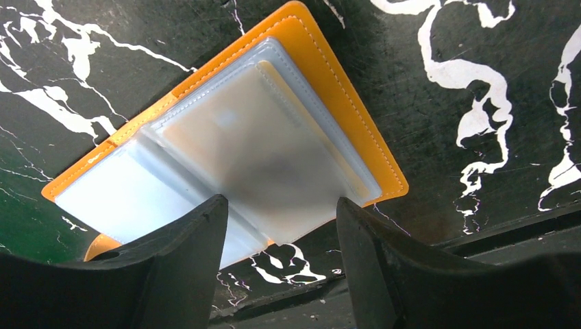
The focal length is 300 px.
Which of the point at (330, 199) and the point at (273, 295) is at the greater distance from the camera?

the point at (273, 295)

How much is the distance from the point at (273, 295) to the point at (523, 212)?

about 173 mm

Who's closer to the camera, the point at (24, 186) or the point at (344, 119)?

the point at (344, 119)

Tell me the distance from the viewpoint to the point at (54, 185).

about 145 mm

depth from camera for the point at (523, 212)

about 161 mm

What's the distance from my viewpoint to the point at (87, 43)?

about 108 mm

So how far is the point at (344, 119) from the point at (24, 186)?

about 172 mm

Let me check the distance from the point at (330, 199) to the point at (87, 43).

about 119 mm

